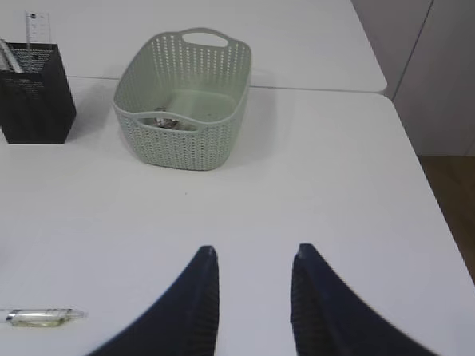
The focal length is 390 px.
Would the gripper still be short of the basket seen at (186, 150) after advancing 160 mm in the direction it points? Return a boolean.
True
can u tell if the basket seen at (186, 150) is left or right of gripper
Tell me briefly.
From what I can see, left.
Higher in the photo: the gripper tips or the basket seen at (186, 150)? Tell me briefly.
The basket seen at (186, 150) is higher in the photo.
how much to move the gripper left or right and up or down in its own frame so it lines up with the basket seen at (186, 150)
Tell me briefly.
Move 74 mm left and 96 mm down.
